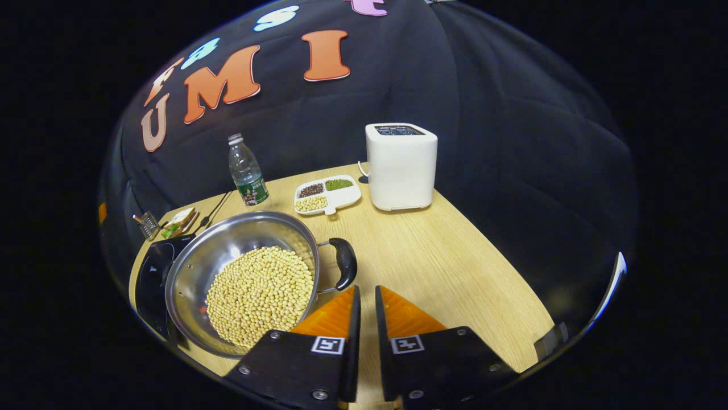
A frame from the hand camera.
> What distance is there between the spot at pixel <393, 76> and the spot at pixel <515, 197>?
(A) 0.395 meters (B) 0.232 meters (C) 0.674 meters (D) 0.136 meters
C
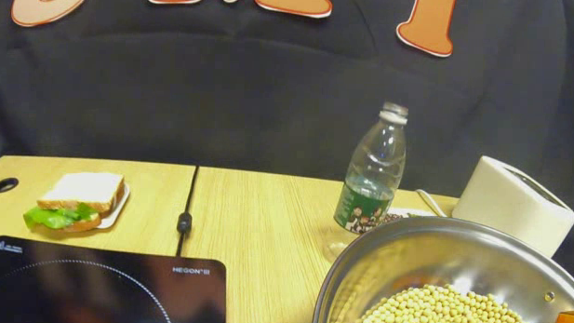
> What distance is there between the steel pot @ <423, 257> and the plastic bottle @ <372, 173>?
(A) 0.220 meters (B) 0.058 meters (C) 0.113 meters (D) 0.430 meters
C
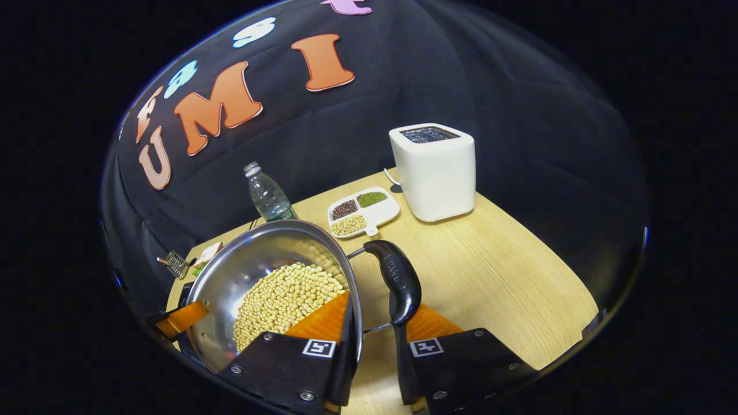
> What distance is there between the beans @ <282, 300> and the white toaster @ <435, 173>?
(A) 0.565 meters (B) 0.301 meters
B
